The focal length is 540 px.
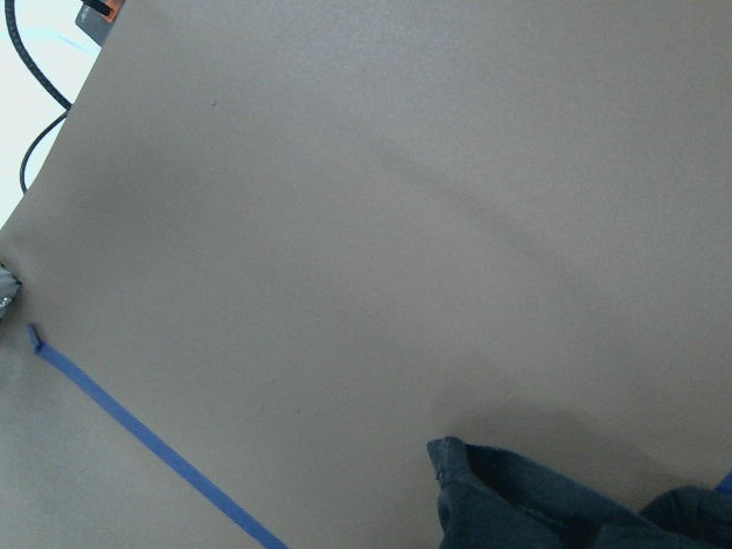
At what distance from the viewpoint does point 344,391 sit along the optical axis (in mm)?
289

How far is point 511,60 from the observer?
0.847 ft

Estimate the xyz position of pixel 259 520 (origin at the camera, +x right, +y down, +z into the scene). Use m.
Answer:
(-0.060, 0.139, 0.306)

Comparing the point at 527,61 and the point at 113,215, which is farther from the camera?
the point at 113,215

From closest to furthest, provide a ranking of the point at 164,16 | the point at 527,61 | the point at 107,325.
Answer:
the point at 527,61 → the point at 164,16 → the point at 107,325

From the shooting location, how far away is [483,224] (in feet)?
0.865

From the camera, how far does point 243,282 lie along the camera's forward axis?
0.982 ft

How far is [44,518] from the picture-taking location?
0.346 m

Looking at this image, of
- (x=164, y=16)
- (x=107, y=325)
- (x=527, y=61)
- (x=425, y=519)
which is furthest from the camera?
(x=107, y=325)

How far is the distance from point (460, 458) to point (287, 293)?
12.2cm

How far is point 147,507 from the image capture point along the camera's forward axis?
32.5 cm

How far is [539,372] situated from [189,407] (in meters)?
0.195

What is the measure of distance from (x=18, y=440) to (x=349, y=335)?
0.236 meters

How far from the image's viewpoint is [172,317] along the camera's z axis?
31.4 cm

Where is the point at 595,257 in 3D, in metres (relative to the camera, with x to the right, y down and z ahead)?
(0.108, -0.008, 0.253)

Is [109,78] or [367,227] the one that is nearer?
[367,227]

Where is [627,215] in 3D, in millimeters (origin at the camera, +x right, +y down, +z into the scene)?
(121, -27, 249)

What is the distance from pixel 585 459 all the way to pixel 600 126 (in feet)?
0.519

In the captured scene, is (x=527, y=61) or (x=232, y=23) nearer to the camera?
(x=527, y=61)

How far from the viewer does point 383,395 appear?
0.283m

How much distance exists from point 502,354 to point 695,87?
149 mm

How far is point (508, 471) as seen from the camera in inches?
9.71

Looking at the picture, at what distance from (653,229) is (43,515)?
15.50 inches
